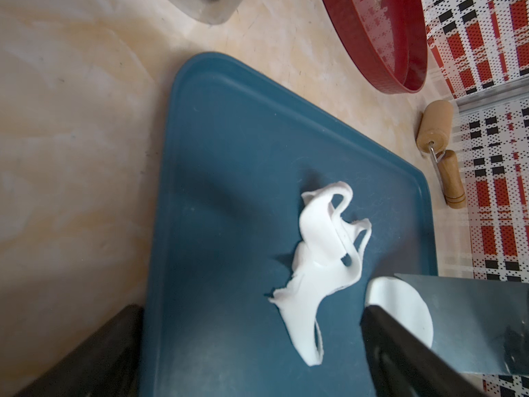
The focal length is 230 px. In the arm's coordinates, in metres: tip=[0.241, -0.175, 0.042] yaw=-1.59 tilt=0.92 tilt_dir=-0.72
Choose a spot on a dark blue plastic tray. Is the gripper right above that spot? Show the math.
Dark blue plastic tray: at (254, 147)
Where the gripper would land: (216, 305)
Error right in the image ≈ 0.023 m
Error up in the image ≈ 0.081 m
Image right, in the arm's axes = (cos(yaw), sin(yaw)) = (cos(-1.59), sin(-1.59)) = (-0.019, -1.000)
Image up, in the arm's axes = (-sin(yaw), cos(yaw)) = (1.000, -0.019)
Move = error right × image right + error up × image up = 0.023 × (-0.019, -1.000) + 0.081 × (1.000, -0.019) = (0.081, -0.025) m
New position = tip + move = (0.241, -0.175) + (0.081, -0.025) = (0.322, -0.200) m
Distance to move = √(0.081² + (-0.025)²) = 0.085 m
Lined up (within 0.02 m)? 0.085 ≥ 0.02, so no
